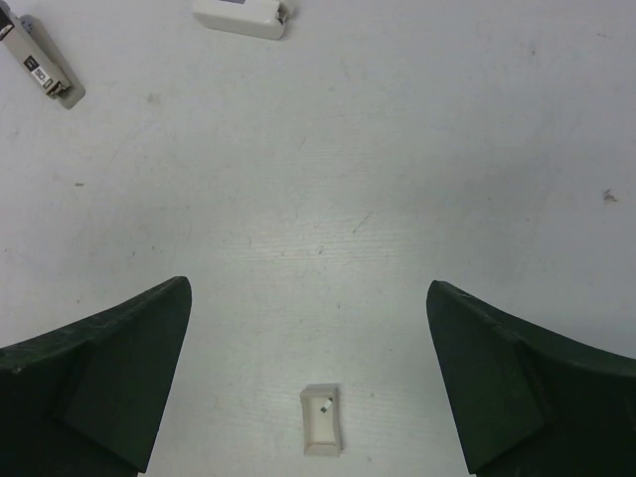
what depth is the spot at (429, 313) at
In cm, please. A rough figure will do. 15 centimetres
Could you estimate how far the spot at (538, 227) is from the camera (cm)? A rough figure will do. 32 centimetres
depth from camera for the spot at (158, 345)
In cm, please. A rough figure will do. 12 centimetres
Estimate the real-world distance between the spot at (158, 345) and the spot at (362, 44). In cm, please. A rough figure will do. 35 centimetres
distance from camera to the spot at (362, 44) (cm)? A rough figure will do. 38 centimetres
